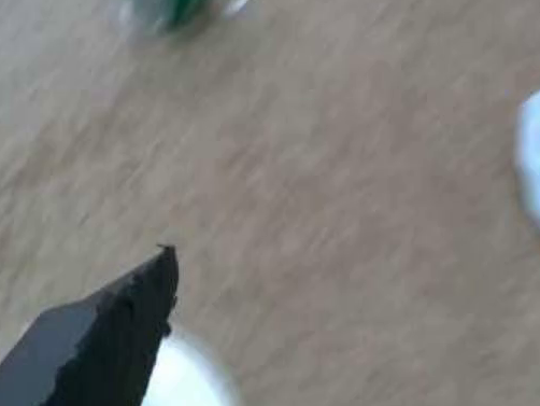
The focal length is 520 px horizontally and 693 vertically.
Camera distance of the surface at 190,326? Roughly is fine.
About 29 centimeters from the camera.

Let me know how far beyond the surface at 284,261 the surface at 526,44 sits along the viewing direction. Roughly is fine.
About 10 centimeters further away.

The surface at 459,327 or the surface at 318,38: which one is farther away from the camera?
The more distant is the surface at 318,38.

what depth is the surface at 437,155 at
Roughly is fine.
Around 35 centimeters.

